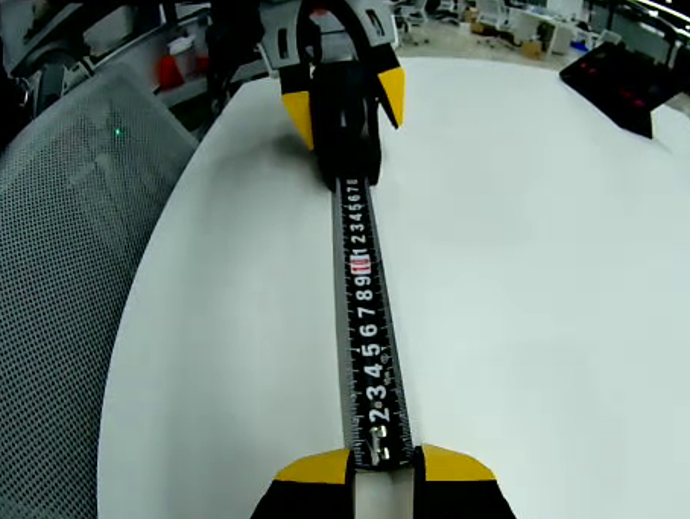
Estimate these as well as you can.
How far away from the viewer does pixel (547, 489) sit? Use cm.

9.2

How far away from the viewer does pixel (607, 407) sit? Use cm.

10.9

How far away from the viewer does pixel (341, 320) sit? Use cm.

15.6

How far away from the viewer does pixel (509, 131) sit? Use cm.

28.2

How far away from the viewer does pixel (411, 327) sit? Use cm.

15.5

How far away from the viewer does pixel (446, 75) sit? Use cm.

40.5

